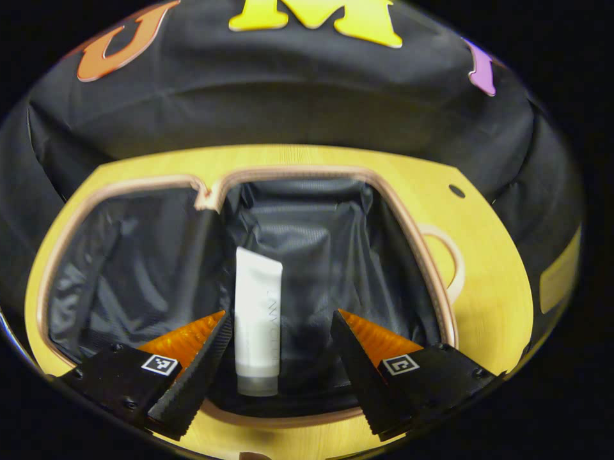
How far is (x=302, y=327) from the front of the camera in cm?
18.1

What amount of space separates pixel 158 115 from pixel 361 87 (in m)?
0.43

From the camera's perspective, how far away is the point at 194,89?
255 mm

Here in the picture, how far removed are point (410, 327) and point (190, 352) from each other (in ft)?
0.64

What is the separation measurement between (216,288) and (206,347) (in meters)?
0.09

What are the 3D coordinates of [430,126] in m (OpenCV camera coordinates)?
(0.323, -0.295, 0.381)

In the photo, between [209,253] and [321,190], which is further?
[321,190]

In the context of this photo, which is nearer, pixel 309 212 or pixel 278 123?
pixel 309 212

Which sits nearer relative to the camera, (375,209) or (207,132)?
(375,209)

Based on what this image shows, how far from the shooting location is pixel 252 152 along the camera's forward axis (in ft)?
1.27

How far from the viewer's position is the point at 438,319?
0.474ft

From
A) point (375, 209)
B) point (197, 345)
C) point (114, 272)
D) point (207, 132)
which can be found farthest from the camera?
point (207, 132)

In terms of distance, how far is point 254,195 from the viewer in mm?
253

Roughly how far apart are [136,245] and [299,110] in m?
0.39

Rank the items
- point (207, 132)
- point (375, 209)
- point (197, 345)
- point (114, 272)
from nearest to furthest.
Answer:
point (197, 345) → point (114, 272) → point (375, 209) → point (207, 132)

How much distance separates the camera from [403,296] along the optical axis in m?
0.19

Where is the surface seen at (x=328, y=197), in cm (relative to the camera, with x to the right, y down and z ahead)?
(3.0, -5.1, 27.6)

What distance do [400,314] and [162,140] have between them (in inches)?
22.26

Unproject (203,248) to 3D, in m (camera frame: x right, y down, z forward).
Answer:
(-0.089, 0.018, 0.156)

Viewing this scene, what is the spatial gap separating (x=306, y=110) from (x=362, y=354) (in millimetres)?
437

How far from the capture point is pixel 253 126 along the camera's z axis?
362mm

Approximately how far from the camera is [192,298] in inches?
4.98

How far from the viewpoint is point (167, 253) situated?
0.17 metres
